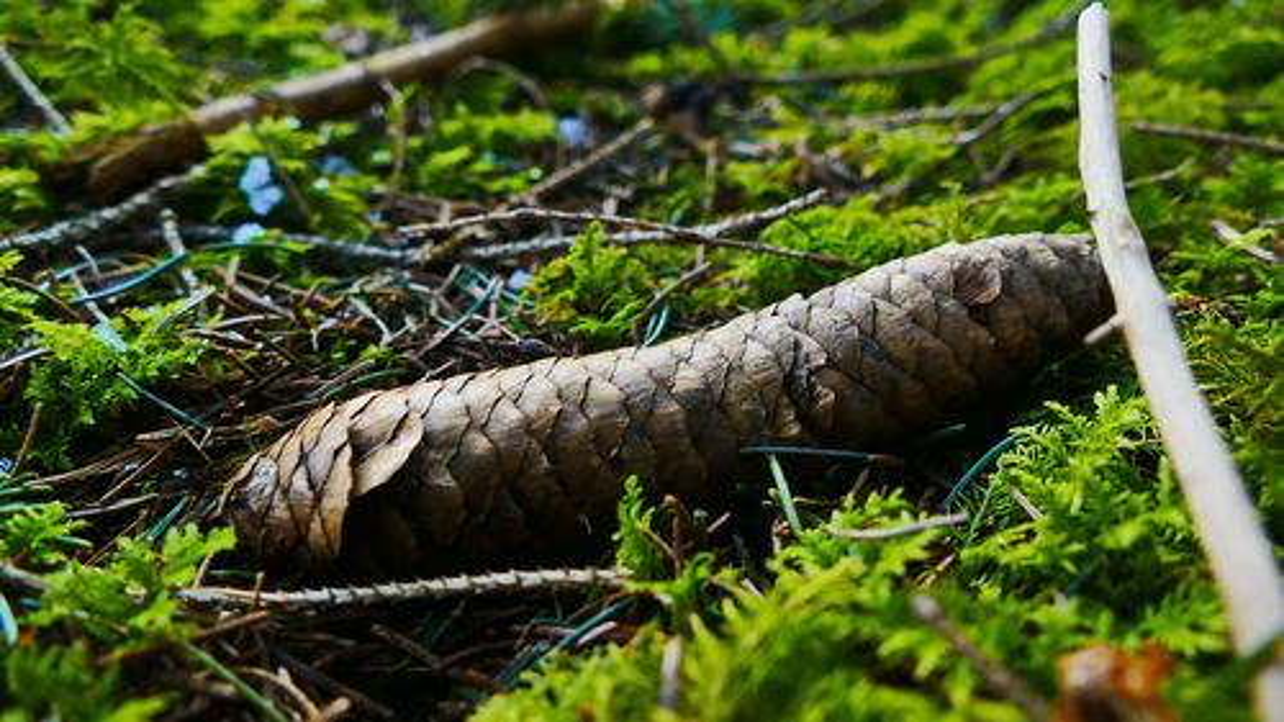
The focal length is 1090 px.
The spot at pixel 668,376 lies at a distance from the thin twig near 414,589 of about 4.7 cm.
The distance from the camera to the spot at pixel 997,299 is 16.9 cm.
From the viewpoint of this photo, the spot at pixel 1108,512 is 13.6 cm away.
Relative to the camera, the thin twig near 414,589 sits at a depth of 14.6 cm.
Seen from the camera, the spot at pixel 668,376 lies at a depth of 16.2 cm.
